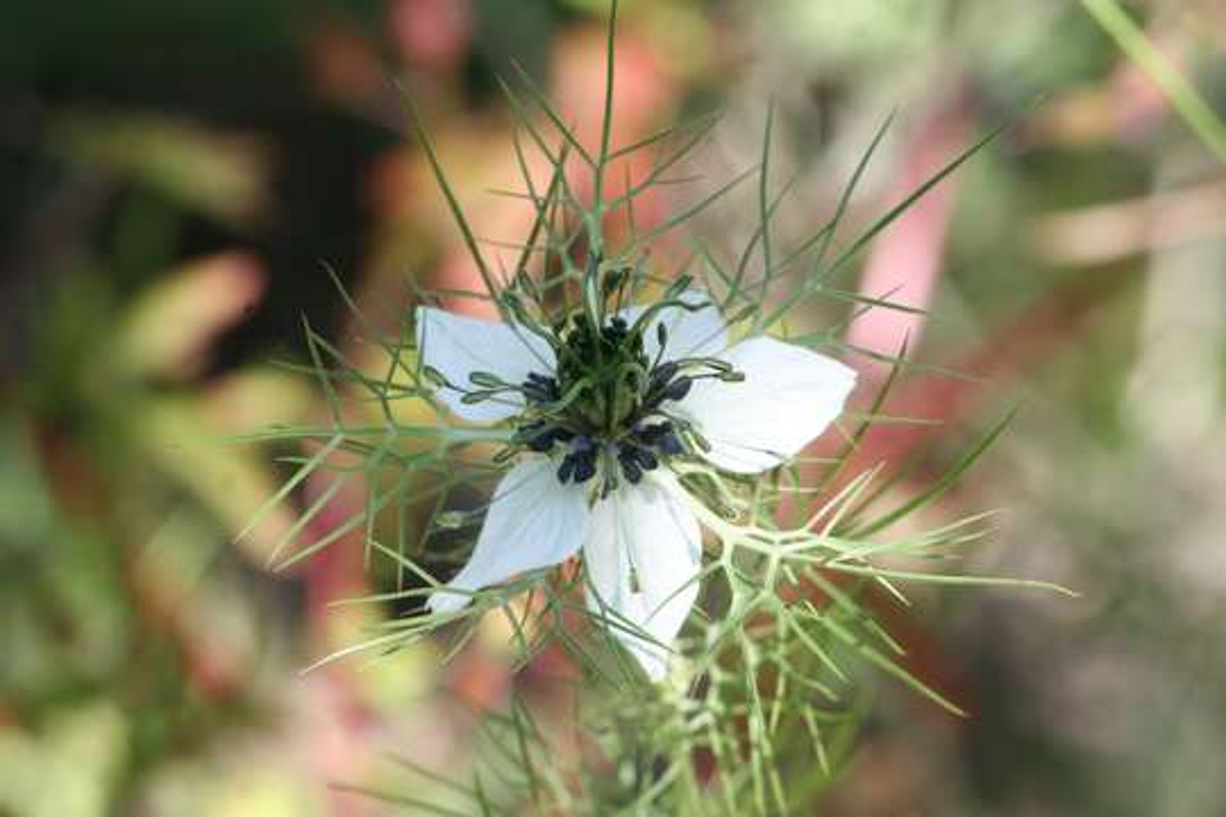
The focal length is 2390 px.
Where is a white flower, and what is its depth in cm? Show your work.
Pixel: (650, 500)
Edges: (432, 595), (854, 373)
Apparent size = √((854 - 432)² + (595 - 373)²) = 477 px
Actual size ≈ 4.1 cm
Depth = focal length × actual size / apparent size = 2390 × 4.1 / 477 = 20.5 cm
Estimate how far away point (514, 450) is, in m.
0.204
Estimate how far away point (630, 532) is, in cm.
20.1
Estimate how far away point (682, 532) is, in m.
0.202
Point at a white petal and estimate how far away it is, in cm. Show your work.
Pixel: (652, 561)
Edges: (643, 479), (652, 679)
Apparent size = √((652 - 643)² + (679 - 479)²) = 200 px
Actual size ≈ 1.7 cm
Depth = focal length × actual size / apparent size = 2390 × 1.7 / 200 = 20.3 cm
